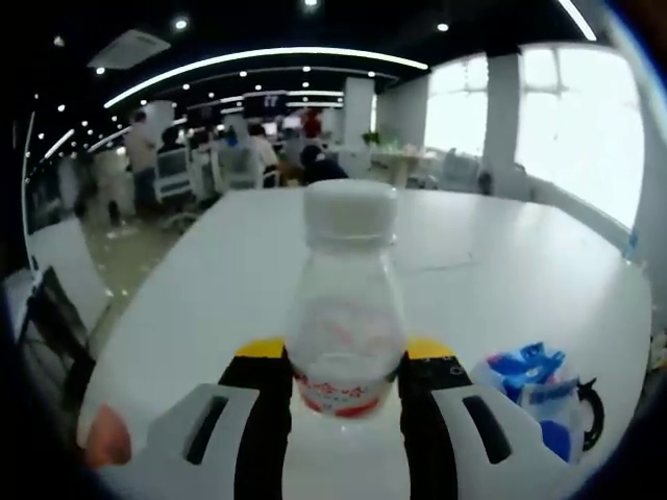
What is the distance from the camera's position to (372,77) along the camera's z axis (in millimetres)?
4462

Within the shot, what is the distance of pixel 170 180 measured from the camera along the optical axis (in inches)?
69.17

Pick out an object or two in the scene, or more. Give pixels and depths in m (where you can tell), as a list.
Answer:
- matt white plastic cap (350, 211): 0.066 m
- printed red film label (336, 397)
- bottle (346, 313): 0.073 m

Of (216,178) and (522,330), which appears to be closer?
(522,330)

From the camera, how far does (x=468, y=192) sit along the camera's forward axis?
2.204 meters

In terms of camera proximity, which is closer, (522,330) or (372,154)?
(522,330)

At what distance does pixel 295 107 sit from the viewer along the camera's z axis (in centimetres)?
459.6

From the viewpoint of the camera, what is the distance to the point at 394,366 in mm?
80

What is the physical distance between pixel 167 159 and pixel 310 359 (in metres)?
2.589

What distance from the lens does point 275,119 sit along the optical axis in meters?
2.577

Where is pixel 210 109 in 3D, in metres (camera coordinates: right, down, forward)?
(-1.880, -1.905, 2.285)

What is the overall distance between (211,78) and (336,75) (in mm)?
3061

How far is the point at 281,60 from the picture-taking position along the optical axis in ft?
11.195

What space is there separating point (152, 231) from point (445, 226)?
3.584 metres

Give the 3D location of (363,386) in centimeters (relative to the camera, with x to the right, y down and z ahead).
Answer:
(0.8, 5.8, 7.7)

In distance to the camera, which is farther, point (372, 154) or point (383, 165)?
point (383, 165)

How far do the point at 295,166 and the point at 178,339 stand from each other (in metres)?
2.606

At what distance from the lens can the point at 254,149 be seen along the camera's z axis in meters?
1.974
